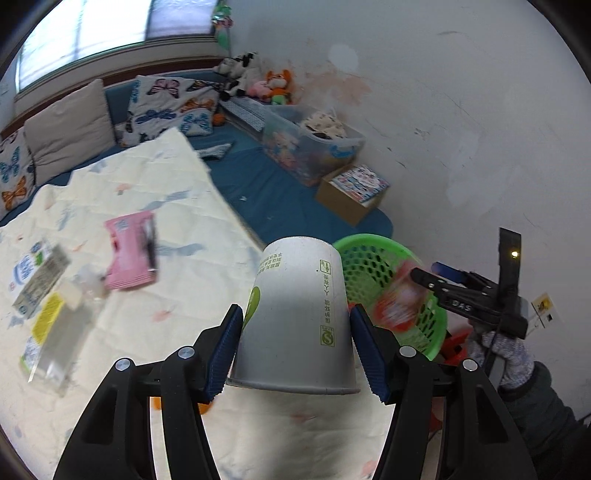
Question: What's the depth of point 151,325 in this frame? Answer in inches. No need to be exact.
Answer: It's 8 inches away.

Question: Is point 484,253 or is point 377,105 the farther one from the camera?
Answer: Farther: point 377,105

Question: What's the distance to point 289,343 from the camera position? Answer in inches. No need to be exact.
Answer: 4 inches.

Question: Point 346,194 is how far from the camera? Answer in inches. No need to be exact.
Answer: About 32 inches from the camera.

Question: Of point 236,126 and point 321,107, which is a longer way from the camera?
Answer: Probably point 236,126.

